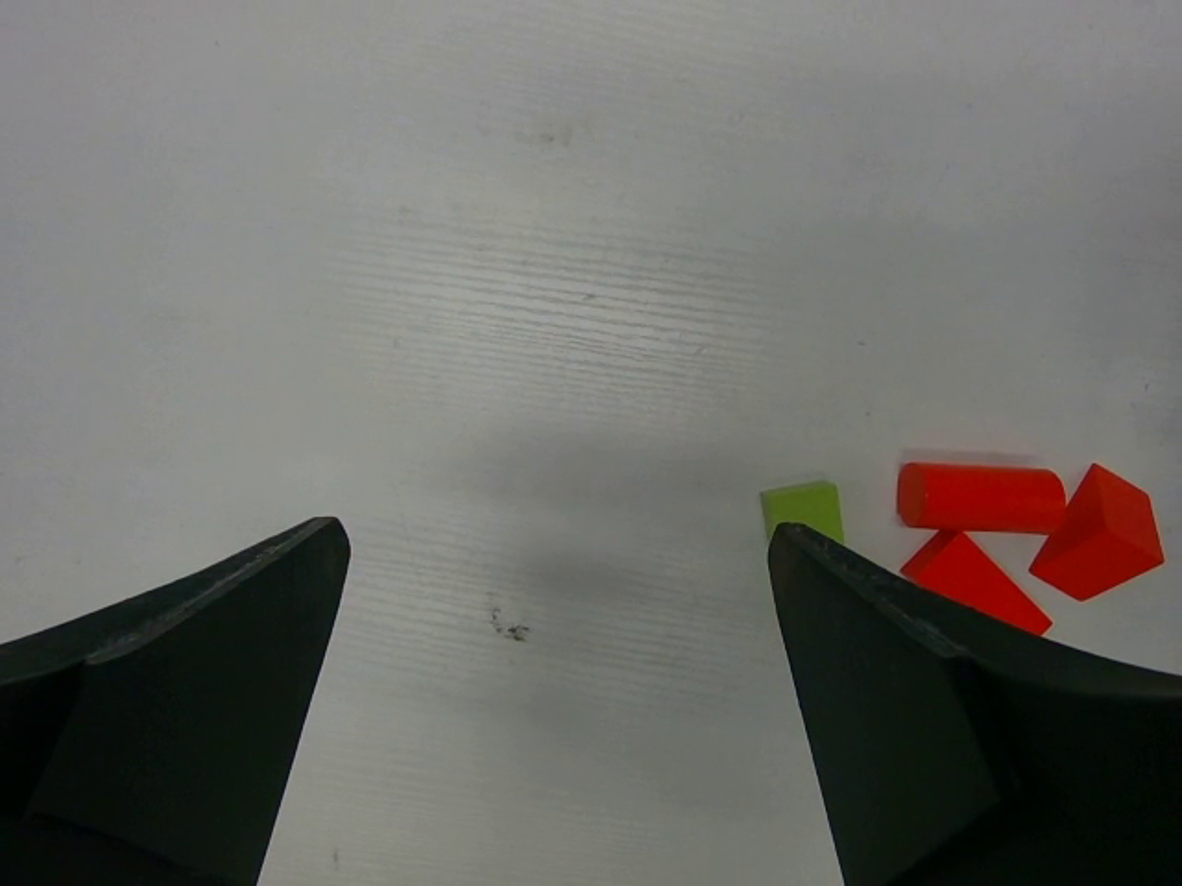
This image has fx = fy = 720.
For a narrow frame that holds only half the photo, left or right, which half should go in so the red block at (1105, 543) is excluded?
=> left
In a list sorted by increasing x-coordinate, would an object exactly at the image centre come after or before the lime-green block at (809, 502)?
=> before
Would tapping the lime-green block at (809, 502) from the right move it closer to the middle of the image?
=> yes
